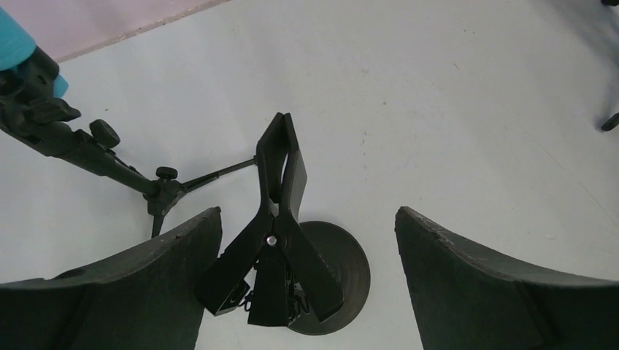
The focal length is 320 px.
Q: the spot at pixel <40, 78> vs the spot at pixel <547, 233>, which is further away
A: The spot at pixel <547, 233>.
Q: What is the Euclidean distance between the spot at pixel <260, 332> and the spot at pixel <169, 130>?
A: Around 26.0 centimeters.
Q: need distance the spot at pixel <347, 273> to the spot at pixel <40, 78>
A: Around 28.5 centimeters.
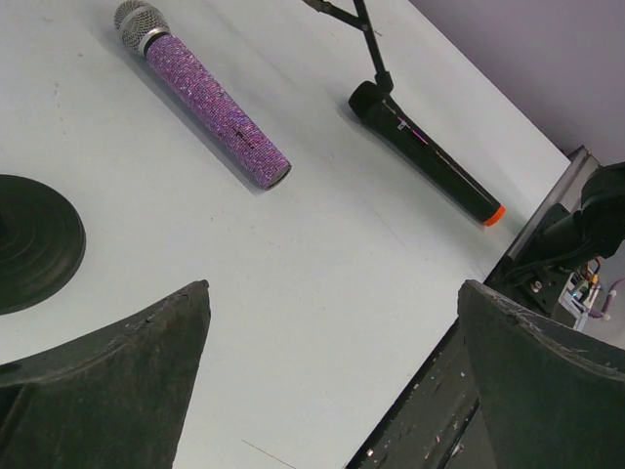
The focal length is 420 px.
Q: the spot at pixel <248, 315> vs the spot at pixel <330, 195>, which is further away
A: The spot at pixel <330, 195>.
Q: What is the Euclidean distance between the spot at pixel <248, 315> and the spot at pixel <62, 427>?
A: Around 29.8 centimeters.
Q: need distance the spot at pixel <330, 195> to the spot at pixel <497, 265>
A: Around 23.4 centimeters.
